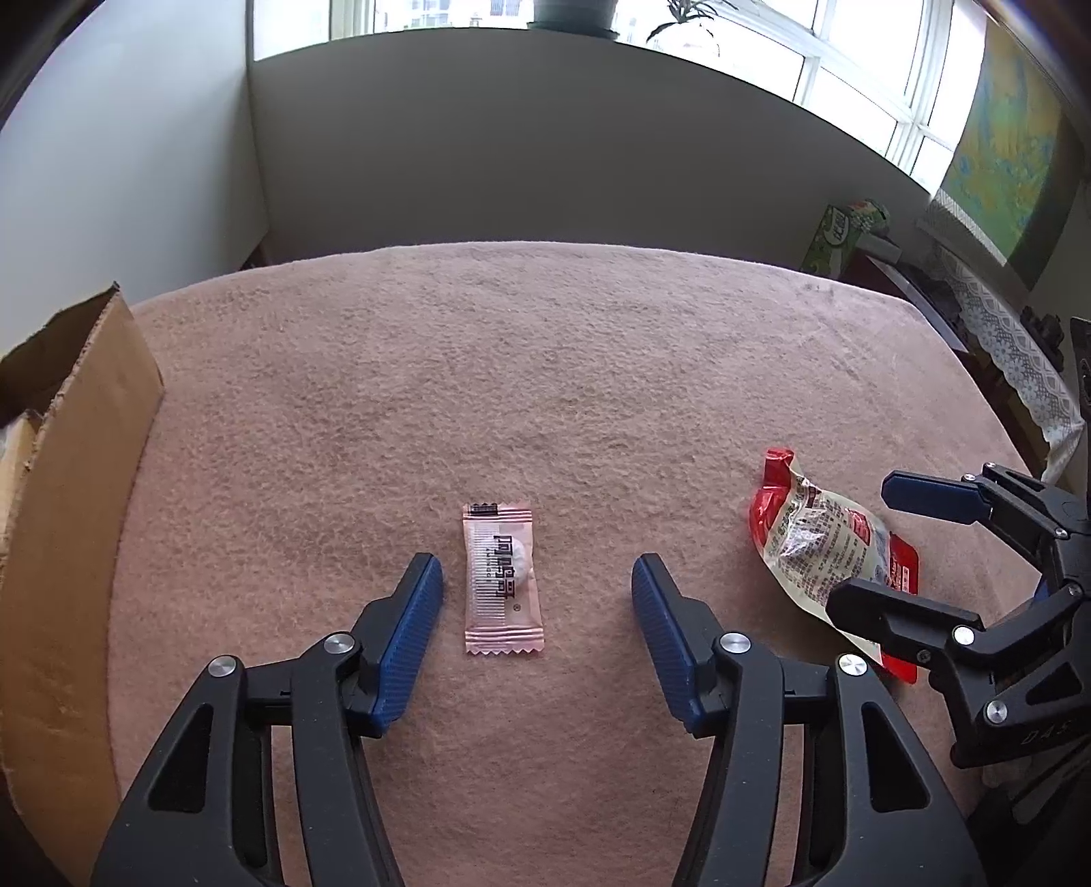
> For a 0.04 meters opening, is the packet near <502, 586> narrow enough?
yes
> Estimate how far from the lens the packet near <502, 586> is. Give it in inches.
about 5 inches
